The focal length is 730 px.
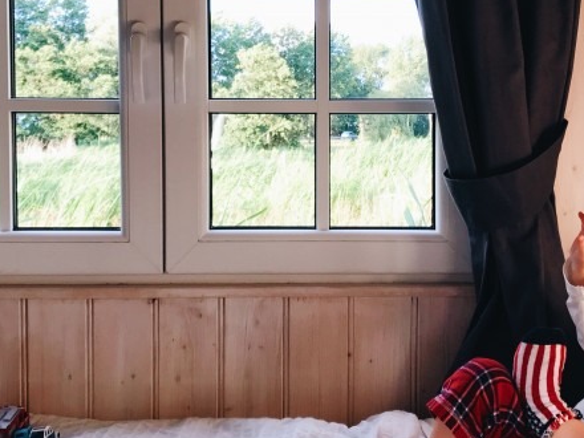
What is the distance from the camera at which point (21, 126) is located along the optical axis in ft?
5.99

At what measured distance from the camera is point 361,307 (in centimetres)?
176

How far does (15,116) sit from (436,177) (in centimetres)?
104

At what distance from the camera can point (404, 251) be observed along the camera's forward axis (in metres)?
1.76

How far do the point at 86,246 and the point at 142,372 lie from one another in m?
0.33

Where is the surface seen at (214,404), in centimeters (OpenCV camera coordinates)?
(-18, 44, 179)

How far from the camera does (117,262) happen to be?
70.1 inches

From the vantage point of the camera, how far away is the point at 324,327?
1.77 m

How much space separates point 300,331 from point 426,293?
31cm

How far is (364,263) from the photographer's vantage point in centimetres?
177

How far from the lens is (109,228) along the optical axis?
1824 mm

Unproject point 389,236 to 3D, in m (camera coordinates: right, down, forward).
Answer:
(0.24, 0.04, 1.76)

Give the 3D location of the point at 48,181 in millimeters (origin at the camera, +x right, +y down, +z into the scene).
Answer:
(-597, -95, 1828)

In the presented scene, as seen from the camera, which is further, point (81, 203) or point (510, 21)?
point (81, 203)

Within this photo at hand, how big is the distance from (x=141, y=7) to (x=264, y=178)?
0.50m

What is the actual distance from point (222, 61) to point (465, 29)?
1.92ft

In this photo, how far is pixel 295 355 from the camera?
1.77 metres

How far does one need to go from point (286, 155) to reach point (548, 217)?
636mm

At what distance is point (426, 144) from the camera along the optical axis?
1.80 m
